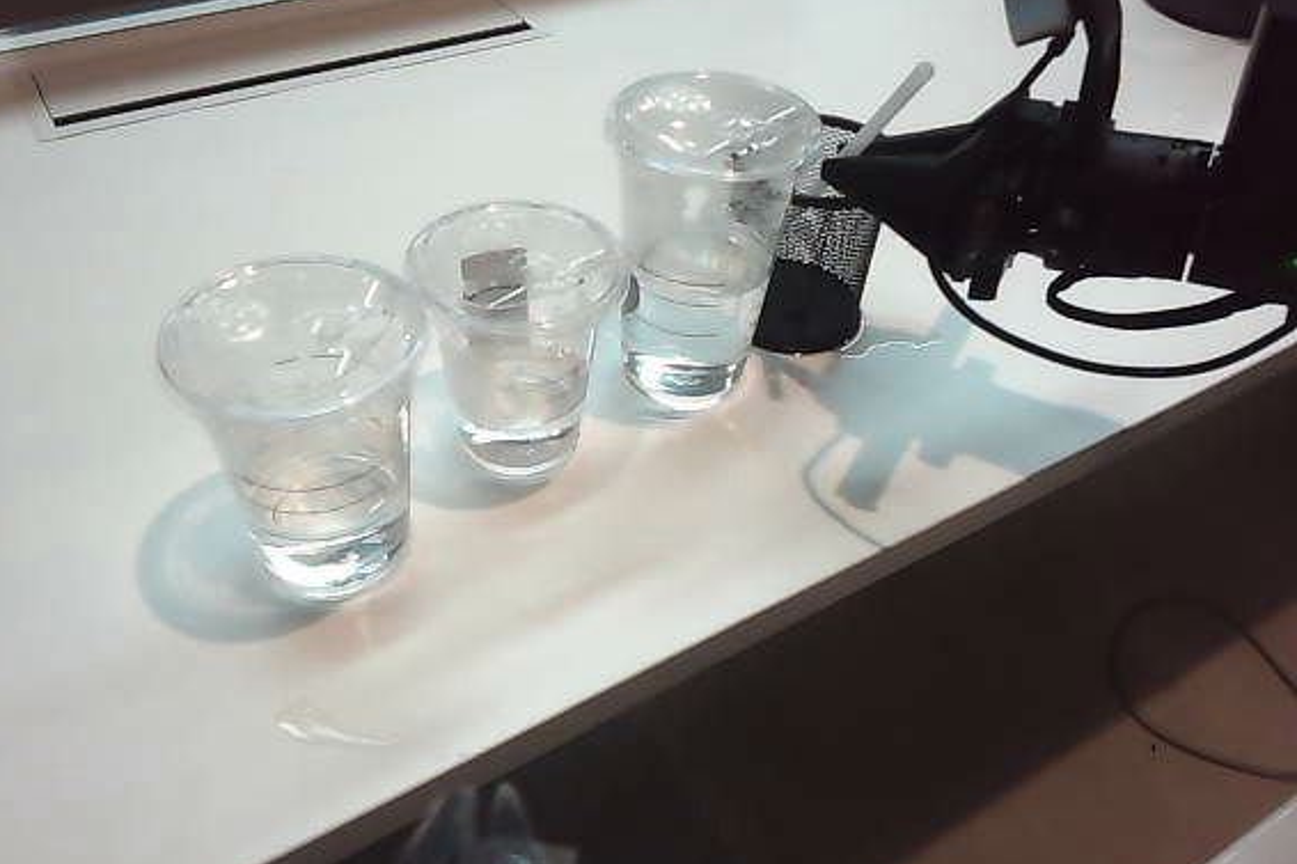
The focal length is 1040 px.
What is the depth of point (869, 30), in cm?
88.5
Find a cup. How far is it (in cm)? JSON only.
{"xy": [292, 351], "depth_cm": 37.5}
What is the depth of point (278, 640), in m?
0.428
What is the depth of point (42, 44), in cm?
80.7
